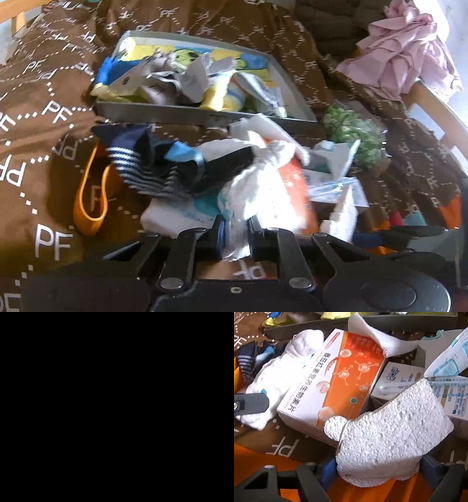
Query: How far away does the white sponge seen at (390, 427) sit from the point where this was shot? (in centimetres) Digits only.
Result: 12.3
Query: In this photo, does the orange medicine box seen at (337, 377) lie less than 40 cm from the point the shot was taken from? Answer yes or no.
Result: Yes
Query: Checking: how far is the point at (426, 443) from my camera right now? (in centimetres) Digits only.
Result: 11.9
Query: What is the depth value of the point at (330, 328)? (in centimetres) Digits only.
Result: 29.0
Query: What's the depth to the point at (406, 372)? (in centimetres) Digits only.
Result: 18.5
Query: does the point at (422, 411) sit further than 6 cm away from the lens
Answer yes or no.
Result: Yes
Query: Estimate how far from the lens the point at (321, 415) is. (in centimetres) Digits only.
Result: 16.5
